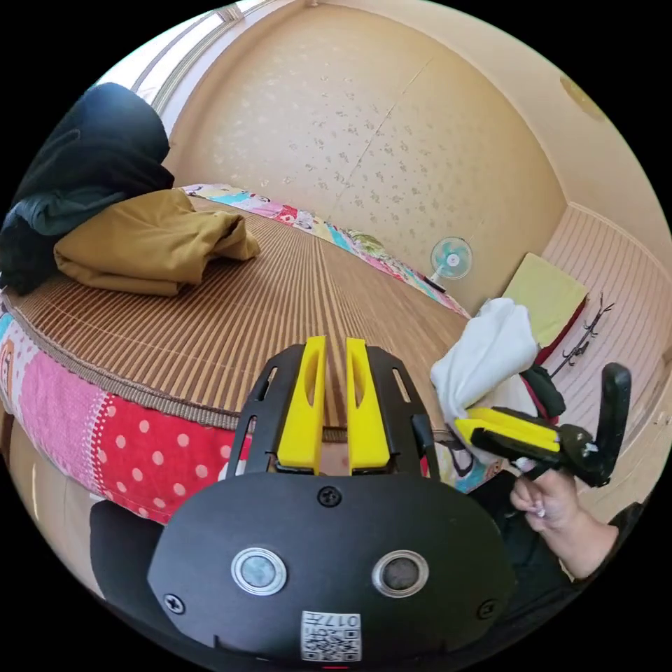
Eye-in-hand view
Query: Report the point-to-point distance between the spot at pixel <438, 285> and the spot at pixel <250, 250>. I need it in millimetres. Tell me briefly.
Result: I'd say 2084 mm.
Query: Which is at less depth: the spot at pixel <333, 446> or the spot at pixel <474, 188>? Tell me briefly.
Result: the spot at pixel <333, 446>
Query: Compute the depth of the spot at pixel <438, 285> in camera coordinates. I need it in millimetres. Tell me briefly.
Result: Approximately 1984 mm.
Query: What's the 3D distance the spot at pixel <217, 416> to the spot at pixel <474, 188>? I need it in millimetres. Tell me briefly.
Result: That's roughly 2943 mm.
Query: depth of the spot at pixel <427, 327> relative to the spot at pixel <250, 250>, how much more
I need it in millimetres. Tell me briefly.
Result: Close to 295 mm.
